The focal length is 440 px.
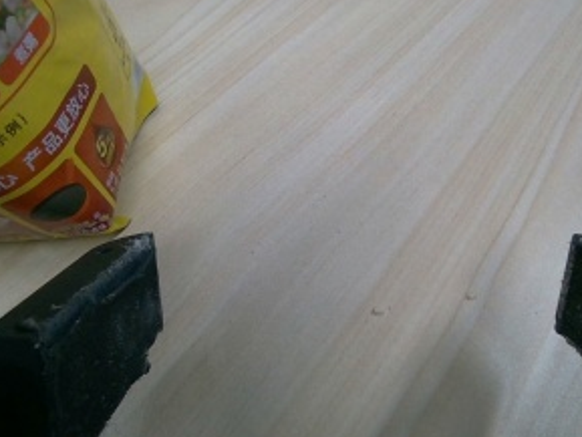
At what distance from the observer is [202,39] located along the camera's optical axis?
0.567 ft

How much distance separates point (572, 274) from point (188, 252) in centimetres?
9.6

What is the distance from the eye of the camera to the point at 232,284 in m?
0.12

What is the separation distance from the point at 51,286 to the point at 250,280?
6.0 cm

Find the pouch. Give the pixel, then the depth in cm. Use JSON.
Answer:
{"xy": [1, 111], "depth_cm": 8.0}

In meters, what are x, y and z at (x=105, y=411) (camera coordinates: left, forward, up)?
(0.029, 0.071, -0.031)

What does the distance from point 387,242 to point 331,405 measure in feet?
0.16

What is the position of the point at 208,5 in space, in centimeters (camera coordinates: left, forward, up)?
(3.4, 18.4, 8.8)

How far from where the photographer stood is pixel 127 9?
0.18 meters

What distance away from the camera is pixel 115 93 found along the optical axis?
11.2 cm

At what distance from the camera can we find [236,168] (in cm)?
14.1

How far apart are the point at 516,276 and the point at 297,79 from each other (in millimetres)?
101

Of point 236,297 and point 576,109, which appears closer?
point 236,297

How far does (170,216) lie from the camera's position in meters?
0.13

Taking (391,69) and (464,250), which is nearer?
(464,250)

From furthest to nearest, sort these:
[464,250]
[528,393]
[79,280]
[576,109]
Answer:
1. [576,109]
2. [464,250]
3. [528,393]
4. [79,280]

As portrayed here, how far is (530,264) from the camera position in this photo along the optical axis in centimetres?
12.2

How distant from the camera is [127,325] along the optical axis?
3.02 inches
